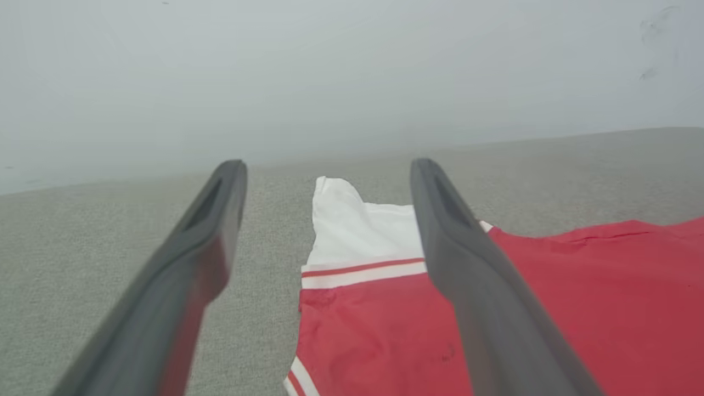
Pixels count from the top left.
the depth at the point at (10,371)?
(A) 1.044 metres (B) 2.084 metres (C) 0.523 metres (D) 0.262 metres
(D)

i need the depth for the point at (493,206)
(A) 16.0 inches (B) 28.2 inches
(A)

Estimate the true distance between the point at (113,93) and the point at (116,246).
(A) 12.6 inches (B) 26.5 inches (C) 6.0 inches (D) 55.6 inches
(A)

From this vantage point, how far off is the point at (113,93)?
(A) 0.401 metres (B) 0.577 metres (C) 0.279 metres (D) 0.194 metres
(B)

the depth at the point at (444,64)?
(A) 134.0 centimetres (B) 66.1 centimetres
(B)

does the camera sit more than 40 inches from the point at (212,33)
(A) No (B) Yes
(A)

